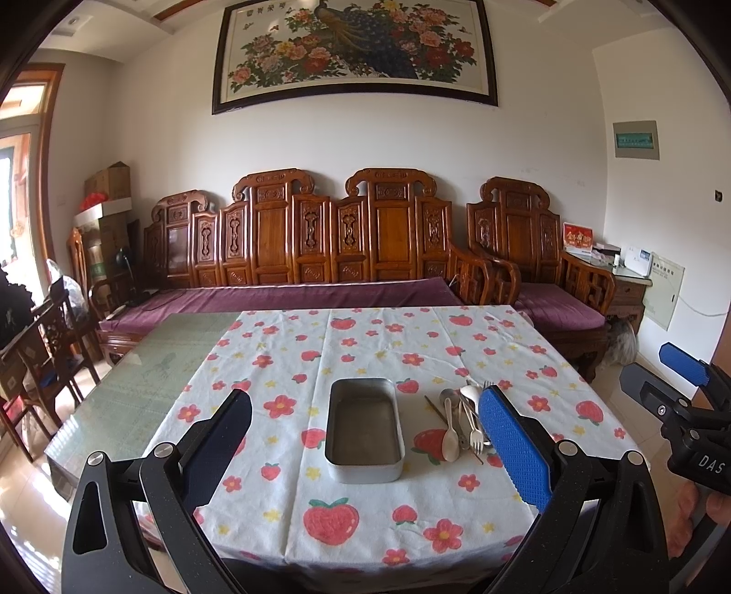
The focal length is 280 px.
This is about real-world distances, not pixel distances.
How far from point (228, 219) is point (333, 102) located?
958 mm

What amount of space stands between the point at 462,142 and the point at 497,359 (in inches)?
54.27

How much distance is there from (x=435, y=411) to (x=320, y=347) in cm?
36.4

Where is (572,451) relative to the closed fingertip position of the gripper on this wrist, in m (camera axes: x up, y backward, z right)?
(-0.008, 0.070, 0.064)

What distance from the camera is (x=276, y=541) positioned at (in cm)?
27.9

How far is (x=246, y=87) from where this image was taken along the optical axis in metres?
1.225

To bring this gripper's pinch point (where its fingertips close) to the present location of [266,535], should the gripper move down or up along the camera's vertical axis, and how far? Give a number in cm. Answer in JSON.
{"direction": "down", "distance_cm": 28.4}

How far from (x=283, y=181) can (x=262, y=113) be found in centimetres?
49.9

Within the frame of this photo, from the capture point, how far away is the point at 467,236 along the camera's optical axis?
63.60 inches

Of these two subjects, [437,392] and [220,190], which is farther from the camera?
[220,190]

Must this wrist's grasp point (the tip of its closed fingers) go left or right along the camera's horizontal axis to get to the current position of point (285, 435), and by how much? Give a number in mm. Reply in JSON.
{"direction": "left", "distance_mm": 148}

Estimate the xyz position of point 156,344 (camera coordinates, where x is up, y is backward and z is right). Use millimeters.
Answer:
(-114, -752, -702)

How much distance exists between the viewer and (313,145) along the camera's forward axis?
1.432 meters

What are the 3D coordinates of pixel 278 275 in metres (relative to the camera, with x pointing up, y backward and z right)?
(0.210, -1.595, -0.512)

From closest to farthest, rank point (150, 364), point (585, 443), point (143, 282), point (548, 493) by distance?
point (548, 493), point (585, 443), point (150, 364), point (143, 282)

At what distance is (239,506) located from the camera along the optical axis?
0.324 metres

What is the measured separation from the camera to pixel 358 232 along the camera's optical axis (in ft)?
5.092

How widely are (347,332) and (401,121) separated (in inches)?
51.87

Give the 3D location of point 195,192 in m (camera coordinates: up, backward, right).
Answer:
(0.776, -1.476, -1.105)

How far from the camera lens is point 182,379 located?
23.89 inches

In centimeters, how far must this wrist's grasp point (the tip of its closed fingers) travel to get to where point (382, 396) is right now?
45.5

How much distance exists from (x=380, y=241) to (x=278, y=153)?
82.6cm

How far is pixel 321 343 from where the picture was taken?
0.777 m

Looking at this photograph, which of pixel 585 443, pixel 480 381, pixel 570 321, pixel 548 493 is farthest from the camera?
pixel 570 321

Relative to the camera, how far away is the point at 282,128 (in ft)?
4.520

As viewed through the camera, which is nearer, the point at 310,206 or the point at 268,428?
the point at 268,428

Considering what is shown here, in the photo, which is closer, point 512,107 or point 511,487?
point 511,487
